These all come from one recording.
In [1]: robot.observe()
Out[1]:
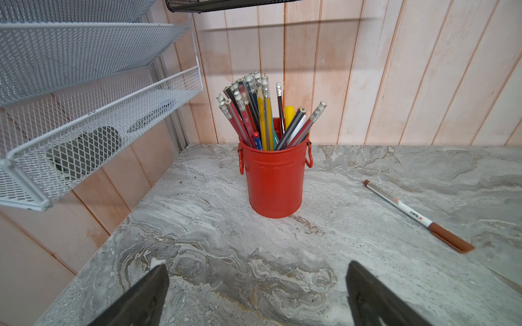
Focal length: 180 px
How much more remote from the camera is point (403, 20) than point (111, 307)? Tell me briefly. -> Around 26.1 cm, I think.
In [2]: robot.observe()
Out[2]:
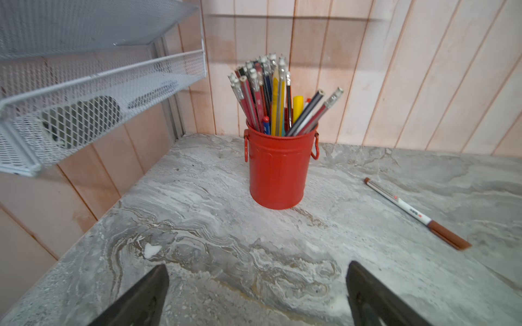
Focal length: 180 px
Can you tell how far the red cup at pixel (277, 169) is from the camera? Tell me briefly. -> Approximately 23.4 cm.
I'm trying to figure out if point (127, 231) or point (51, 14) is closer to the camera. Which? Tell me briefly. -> Point (51, 14) is closer.
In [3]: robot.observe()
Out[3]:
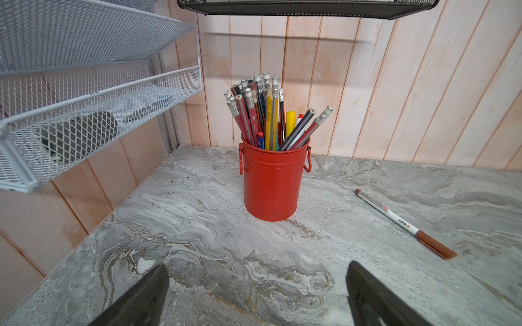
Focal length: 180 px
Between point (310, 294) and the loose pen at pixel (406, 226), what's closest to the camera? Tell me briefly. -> Point (310, 294), by the look of it.
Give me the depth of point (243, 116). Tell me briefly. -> 20.1 cm from the camera.
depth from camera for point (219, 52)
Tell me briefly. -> Somewhere near 40.5 cm.
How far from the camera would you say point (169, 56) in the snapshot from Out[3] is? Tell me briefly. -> About 41.4 cm.
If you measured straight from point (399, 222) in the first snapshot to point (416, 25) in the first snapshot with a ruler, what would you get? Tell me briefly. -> Just about 33.2 cm.
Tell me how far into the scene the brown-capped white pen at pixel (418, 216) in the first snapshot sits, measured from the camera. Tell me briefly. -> The brown-capped white pen at pixel (418, 216) in the first snapshot sits about 25.2 cm away.
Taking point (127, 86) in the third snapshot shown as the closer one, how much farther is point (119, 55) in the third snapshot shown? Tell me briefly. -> 10.1 cm farther.
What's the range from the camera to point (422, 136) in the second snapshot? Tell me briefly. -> Close to 42.8 cm.
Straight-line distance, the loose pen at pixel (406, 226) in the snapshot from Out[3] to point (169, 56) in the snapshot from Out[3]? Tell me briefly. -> It's about 54.1 cm.
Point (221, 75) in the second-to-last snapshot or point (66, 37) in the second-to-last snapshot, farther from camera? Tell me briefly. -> Point (221, 75) in the second-to-last snapshot is the farther one.
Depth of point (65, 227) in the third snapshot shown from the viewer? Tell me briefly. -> Close to 27.2 cm.
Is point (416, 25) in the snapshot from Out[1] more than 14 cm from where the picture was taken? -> yes
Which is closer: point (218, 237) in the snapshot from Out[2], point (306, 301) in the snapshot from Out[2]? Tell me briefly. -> Closer: point (306, 301) in the snapshot from Out[2]
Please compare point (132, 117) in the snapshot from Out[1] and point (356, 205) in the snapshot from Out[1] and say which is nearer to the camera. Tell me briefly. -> I'd say point (132, 117) in the snapshot from Out[1].
